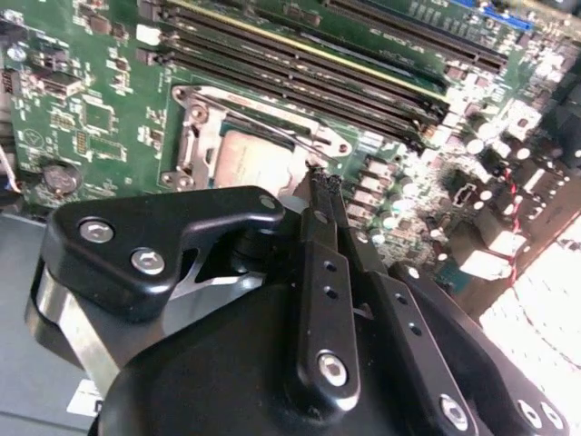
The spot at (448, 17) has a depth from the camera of 164 mm.
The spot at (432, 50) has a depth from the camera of 168 mm.
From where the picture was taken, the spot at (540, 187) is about 194 mm away.
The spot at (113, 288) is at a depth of 67 mm.
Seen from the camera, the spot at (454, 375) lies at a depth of 94 mm.
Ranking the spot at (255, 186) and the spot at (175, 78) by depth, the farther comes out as the spot at (175, 78).
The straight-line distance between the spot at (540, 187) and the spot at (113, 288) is 214 mm.
